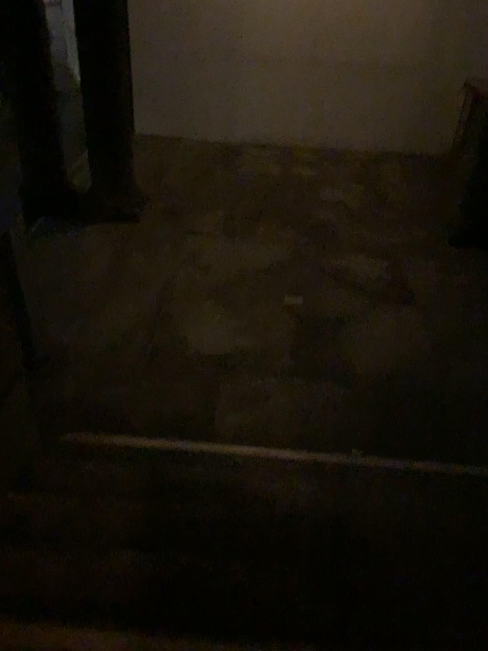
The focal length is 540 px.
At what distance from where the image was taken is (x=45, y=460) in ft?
7.70

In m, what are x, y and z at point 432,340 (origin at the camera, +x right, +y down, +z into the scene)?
(1.31, 0.15, 3.71)

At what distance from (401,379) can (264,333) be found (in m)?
0.96

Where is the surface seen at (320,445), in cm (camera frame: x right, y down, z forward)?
(39, 64, 274)

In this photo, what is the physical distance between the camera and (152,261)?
4.46 metres

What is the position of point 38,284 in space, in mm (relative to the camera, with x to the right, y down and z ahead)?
(-1519, -250, 3984)

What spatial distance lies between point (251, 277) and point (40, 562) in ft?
9.80

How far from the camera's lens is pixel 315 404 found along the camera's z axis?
313 cm

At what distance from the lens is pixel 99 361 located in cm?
337

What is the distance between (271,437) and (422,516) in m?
0.94

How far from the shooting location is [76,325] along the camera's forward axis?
12.1 ft

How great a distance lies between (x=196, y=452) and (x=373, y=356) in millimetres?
1577

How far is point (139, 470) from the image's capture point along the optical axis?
2.26 meters

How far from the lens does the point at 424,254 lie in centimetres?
481

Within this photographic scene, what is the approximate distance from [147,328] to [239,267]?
3.64 feet

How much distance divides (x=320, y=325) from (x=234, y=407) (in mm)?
1054

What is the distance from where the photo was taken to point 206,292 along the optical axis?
4109 millimetres

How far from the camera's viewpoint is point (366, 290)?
13.9ft
